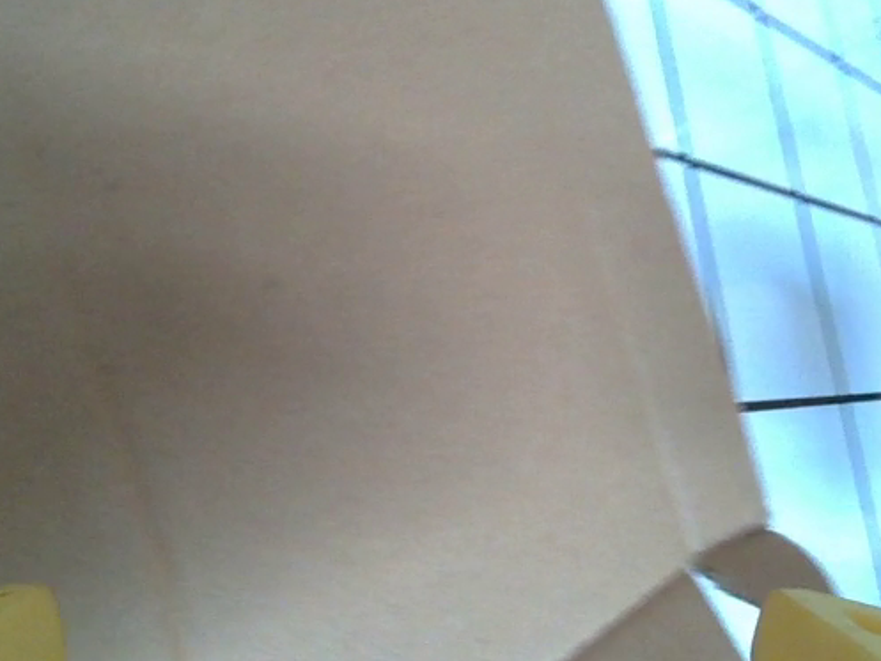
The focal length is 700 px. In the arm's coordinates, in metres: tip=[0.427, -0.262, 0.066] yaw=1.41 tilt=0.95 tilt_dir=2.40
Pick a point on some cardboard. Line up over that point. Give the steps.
Cardboard: pixel (330, 346)
Spot straight below the gripper: (231, 607)
Offset right in the image ≈ 0.019 m
Offset up in the image ≈ 0.057 m
Image right, in the arm's axes = (cos(yaw), sin(yaw)) = (cos(1.41), sin(1.41)) = (0.160, 0.987)
Image up, in the arm's axes = (-sin(yaw), cos(yaw)) = (-0.987, 0.160)
Move = offset right × image right + offset up × image up = 0.019 × (0.160, 0.987) + 0.057 × (-0.987, 0.160) = (-0.053, 0.028) m
Target = tip + move = (0.427, -0.262) + (-0.053, 0.028) = (0.374, -0.234) m
Length of the move = √((-0.053)² + 0.028²) = 0.060 m
Lined up already (within 0.02 m)? 0.060 ≥ 0.02, so no
